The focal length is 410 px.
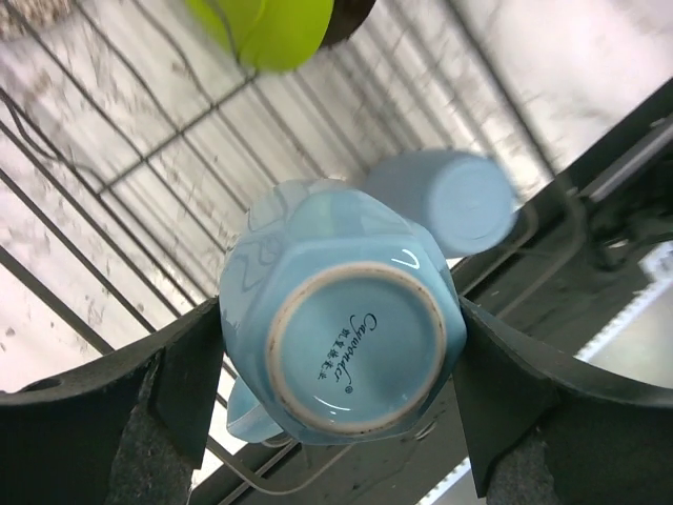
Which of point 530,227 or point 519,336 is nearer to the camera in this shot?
point 519,336

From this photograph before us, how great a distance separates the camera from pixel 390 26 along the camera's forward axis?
32.7 cm

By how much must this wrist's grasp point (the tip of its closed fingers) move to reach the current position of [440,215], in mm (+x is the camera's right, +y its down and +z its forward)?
(52, -39, 64)

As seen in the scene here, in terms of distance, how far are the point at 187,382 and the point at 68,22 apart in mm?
301

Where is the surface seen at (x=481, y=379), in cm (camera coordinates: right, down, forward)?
(3.6, 3.2, 10.6)

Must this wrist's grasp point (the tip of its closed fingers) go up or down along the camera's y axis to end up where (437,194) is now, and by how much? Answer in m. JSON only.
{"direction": "up", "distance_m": 0.049}

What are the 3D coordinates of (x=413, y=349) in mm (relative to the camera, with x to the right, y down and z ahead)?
(19, 25, 108)

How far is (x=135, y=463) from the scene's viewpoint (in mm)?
77

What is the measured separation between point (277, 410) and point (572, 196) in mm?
368

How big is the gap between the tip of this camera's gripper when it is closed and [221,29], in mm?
207

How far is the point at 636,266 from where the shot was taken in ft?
1.294

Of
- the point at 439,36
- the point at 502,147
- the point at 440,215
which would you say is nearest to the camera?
the point at 440,215

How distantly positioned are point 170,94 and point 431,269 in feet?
0.884

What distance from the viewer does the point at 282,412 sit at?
10.7 cm

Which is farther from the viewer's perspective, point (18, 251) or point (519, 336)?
point (18, 251)

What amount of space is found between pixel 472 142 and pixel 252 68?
0.189 m

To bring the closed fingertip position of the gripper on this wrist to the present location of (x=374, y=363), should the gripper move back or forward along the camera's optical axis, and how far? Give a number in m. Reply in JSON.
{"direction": "back", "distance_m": 0.042}

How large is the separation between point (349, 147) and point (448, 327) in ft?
0.802

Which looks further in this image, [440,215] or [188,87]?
[188,87]

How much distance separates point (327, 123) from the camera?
324 millimetres

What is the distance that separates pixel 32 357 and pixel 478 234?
32.0 centimetres

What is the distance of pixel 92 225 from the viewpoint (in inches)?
11.66

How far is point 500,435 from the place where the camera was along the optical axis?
93mm

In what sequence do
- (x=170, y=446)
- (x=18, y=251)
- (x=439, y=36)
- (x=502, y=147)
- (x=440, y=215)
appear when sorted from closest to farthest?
(x=170, y=446), (x=440, y=215), (x=18, y=251), (x=439, y=36), (x=502, y=147)

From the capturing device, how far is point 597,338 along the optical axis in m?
0.395

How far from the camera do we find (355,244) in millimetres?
102

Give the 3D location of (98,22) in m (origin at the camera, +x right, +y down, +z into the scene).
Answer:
(-0.170, -0.161, 0.283)
